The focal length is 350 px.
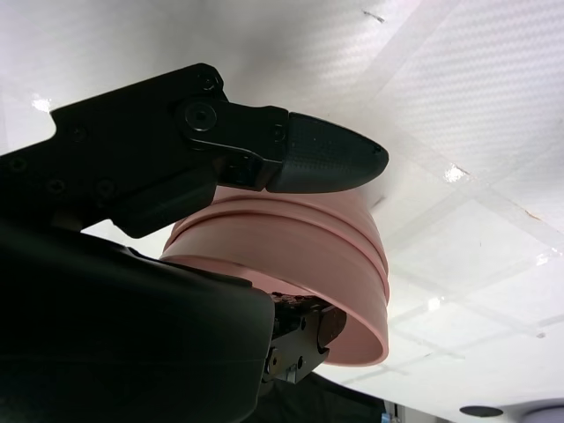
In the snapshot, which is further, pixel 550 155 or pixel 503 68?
pixel 550 155

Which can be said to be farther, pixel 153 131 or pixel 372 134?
pixel 372 134

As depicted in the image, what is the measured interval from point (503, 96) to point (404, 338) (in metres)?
0.286

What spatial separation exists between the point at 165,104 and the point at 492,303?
1.013 ft

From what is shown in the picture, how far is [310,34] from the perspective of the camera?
159 millimetres

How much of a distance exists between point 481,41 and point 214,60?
12.4 centimetres

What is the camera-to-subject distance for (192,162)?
0.269ft

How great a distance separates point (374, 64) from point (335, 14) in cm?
3.0

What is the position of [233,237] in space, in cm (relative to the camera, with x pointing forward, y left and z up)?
(12.8, 1.9, -0.9)

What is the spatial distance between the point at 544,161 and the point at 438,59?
88 mm

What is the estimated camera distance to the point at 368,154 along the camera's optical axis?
102 mm

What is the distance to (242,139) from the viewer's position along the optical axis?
3.37 inches

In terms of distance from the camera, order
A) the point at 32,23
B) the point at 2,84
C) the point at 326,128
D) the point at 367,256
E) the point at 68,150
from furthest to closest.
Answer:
the point at 2,84, the point at 32,23, the point at 367,256, the point at 326,128, the point at 68,150

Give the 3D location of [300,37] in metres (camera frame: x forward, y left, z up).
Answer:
(0.160, -0.008, 0.082)

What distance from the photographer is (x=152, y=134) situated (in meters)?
0.080

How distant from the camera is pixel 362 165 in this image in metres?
0.101

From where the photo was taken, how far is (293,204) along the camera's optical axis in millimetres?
139

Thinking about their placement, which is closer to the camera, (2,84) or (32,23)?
(32,23)

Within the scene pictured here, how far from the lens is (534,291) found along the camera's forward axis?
0.879 feet

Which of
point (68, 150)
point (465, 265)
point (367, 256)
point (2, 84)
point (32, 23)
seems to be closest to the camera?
point (68, 150)

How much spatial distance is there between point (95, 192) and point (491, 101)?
7.06 inches

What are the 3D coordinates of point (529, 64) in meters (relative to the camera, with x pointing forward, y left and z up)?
(0.154, -0.110, 0.067)

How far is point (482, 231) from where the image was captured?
236mm
